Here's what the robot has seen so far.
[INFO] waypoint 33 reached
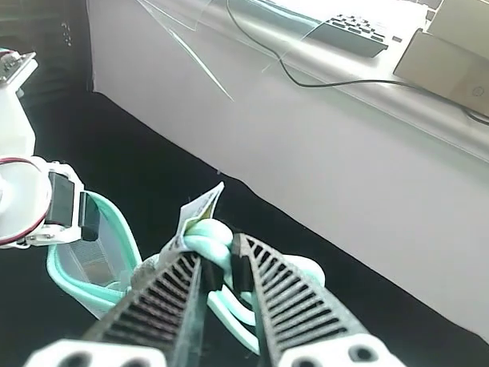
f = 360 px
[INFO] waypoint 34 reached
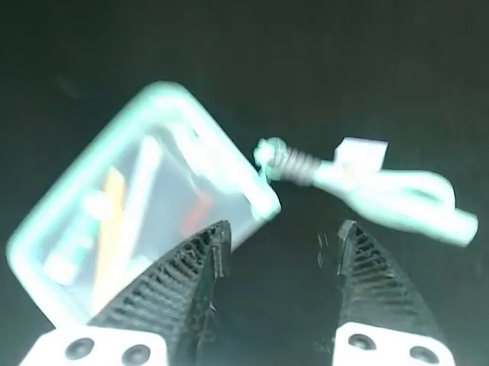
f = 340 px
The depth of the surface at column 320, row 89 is 27.3 cm.
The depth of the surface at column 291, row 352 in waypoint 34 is 28.5 cm.
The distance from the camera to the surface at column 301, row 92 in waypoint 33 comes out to 54.1 cm.
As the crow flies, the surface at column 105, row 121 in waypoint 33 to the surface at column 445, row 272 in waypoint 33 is 74.9 cm.
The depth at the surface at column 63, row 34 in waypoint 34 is 31.8 cm.
